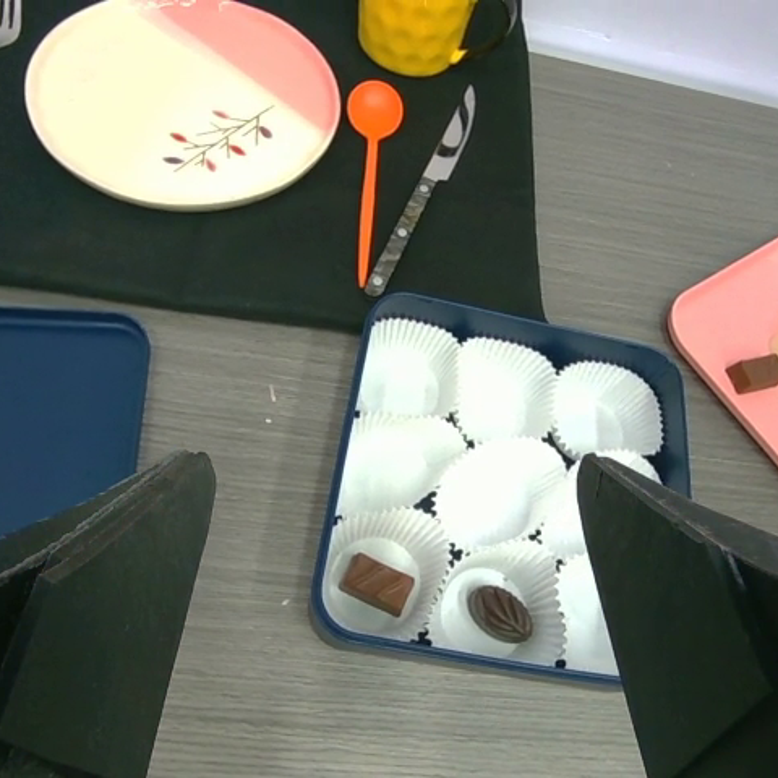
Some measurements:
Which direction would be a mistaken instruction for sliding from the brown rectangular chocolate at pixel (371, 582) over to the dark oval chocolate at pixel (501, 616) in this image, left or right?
Left.

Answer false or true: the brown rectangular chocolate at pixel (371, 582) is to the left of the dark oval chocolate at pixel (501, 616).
True.

